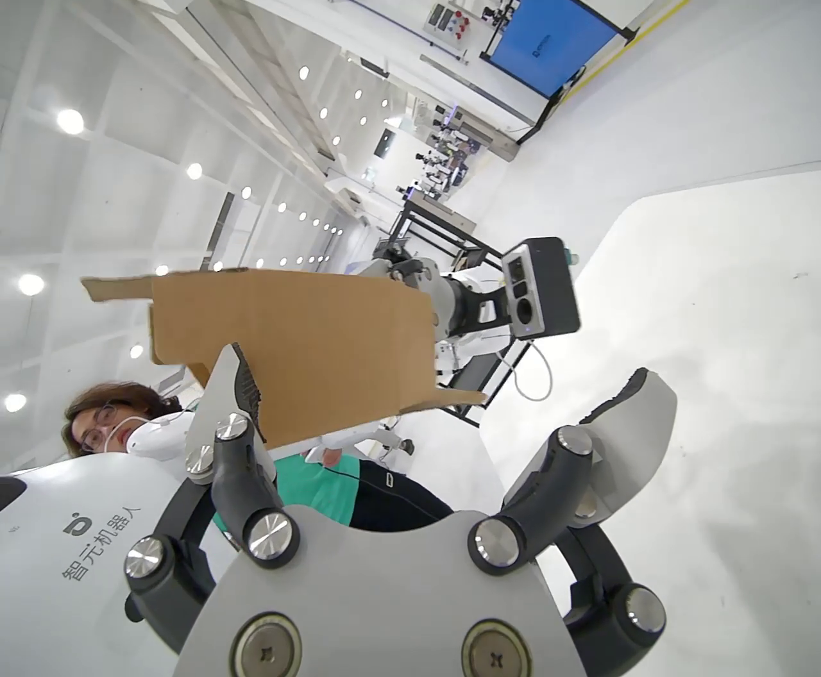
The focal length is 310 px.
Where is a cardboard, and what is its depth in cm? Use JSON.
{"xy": [337, 351], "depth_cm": 15.9}
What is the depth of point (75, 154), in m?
2.64
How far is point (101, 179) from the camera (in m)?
2.96
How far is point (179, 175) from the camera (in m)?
3.74
